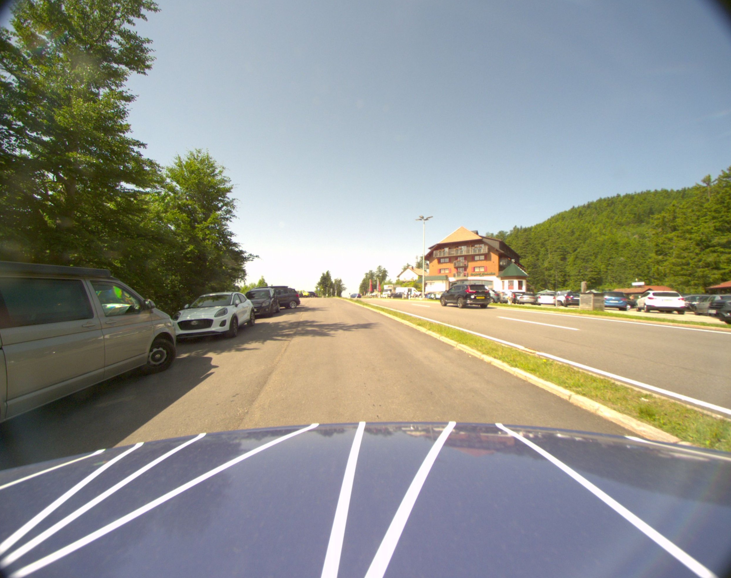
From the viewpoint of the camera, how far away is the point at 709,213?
40.9 m

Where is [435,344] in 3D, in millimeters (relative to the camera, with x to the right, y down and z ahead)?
(1924, 1506, 7259)

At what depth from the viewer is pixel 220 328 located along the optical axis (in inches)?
317

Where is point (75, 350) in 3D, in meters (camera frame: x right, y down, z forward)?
(-3.90, 0.83, 3.55)

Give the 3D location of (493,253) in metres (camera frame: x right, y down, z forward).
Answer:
(31.86, -8.79, 66.41)

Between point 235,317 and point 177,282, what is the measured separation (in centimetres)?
567

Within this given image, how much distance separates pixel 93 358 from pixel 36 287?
45.9 inches

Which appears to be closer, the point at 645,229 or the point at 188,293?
the point at 188,293

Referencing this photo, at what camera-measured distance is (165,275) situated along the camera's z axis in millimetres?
14528

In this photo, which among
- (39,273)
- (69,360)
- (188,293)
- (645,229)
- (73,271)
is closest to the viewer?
(69,360)

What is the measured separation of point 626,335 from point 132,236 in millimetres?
16067

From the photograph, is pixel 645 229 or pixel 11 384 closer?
pixel 11 384

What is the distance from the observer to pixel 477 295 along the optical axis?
16.2 meters

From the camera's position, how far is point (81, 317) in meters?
3.75

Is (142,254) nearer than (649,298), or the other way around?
(142,254)

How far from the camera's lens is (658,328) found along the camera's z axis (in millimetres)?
9121

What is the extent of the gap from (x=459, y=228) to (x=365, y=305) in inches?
2330

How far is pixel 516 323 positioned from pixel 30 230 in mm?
14859

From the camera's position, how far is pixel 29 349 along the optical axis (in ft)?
9.92

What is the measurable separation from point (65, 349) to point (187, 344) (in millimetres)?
5861

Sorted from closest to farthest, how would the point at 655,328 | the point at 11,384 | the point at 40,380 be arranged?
the point at 11,384, the point at 40,380, the point at 655,328

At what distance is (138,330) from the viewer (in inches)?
186

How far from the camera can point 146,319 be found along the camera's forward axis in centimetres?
496
